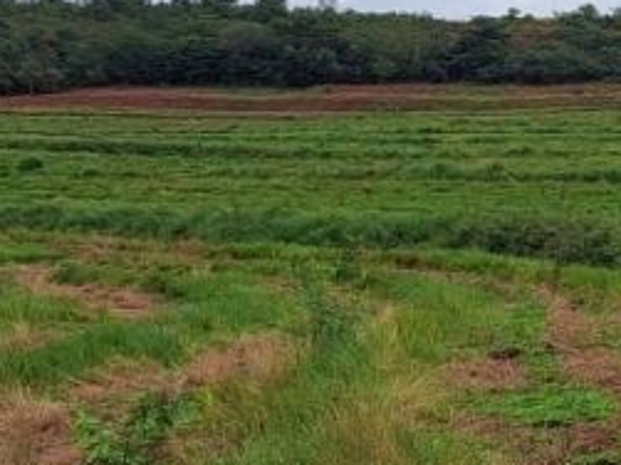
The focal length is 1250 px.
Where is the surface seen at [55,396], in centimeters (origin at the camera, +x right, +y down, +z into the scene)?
(-217, 146, 1271)

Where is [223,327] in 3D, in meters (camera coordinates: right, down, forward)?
(-0.99, 1.19, 17.18)

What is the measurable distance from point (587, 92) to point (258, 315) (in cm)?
5842

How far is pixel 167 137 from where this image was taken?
5831 cm

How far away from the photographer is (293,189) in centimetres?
4083

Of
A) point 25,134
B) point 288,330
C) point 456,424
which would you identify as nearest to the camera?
point 456,424

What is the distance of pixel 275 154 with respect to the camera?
51.1 meters

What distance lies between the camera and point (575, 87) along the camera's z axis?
253 ft

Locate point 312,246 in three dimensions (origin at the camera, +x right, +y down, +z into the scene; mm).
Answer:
(186, 306, 31030)

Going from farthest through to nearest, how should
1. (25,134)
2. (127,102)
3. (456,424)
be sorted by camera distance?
(127,102), (25,134), (456,424)

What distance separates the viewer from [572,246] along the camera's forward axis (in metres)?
26.5

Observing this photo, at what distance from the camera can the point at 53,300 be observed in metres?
21.9

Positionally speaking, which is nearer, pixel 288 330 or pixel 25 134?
pixel 288 330

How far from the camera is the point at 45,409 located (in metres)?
11.8

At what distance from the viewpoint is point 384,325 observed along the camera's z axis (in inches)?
592

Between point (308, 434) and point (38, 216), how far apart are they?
2938cm

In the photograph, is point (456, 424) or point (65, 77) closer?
point (456, 424)

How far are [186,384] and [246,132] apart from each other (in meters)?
48.5

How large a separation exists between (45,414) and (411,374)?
9.91ft

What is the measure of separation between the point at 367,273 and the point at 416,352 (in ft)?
39.1

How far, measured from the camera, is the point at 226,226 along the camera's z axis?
3341 centimetres

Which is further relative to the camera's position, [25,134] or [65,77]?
[65,77]

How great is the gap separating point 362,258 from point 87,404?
54.4 ft
